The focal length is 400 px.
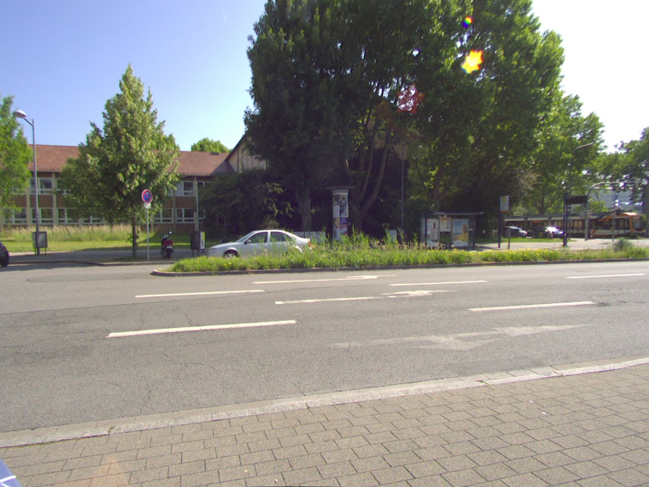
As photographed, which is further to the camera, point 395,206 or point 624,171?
point 624,171

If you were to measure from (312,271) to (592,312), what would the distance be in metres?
7.52

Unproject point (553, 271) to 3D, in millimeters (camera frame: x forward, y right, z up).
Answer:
(14040, 7566, -891)

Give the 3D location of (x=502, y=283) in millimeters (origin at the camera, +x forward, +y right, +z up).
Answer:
(11029, 4655, -1027)

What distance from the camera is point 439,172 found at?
35.3 metres

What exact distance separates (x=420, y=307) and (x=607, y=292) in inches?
198

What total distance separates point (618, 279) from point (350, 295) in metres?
8.29

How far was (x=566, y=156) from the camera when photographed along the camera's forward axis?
47.1 metres

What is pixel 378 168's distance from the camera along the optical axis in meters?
39.7

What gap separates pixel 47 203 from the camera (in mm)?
47466

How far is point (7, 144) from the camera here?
33.5m

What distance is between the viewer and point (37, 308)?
7.38 metres

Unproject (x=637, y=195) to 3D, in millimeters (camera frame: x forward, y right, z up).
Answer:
(65006, 47309, 7035)

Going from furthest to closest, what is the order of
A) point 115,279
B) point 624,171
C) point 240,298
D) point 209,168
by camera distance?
point 624,171 → point 209,168 → point 115,279 → point 240,298

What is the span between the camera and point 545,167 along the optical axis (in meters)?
48.5

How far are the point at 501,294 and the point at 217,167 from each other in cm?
5612

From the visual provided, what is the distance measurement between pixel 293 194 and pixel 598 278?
26931mm

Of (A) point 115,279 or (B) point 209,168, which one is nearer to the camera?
(A) point 115,279

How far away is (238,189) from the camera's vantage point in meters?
34.2

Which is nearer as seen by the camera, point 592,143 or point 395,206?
point 395,206

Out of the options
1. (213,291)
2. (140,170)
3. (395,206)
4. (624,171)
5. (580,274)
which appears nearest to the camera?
(213,291)

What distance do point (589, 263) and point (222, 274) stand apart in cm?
1402

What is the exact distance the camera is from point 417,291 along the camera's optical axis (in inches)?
379
